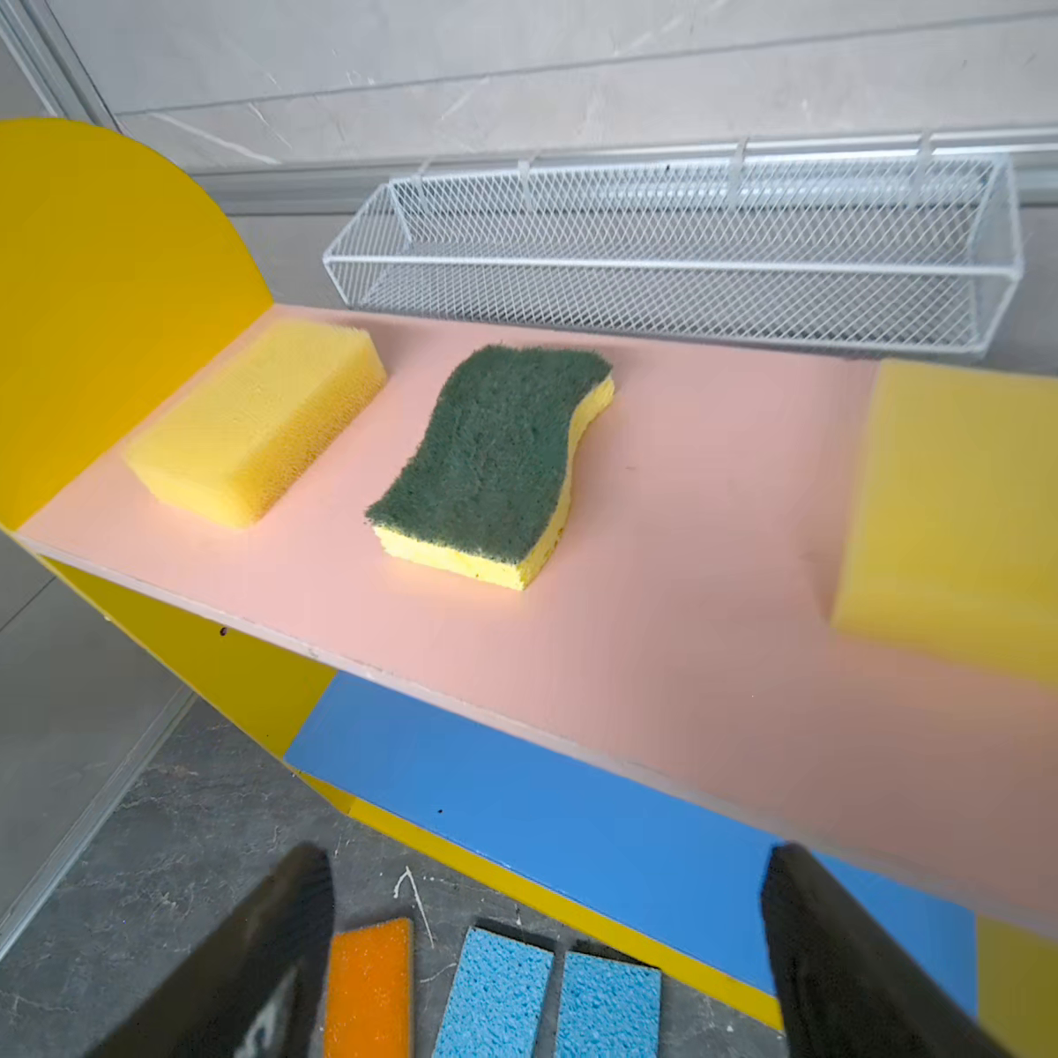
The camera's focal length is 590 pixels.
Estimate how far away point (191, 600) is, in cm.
24.4
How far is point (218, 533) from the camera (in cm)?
26.6
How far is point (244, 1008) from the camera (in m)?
0.067
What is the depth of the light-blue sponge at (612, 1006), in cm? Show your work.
Actual size: about 7.6 cm
Opposite edges: (560, 1004), (660, 1009)
Size in the image = sqrt((660 - 560)^2 + (1009 - 1004)^2) = 100 px
Distance = focal length * actual size / size in the image = 590 * 7.6 / 100 = 44.8 cm
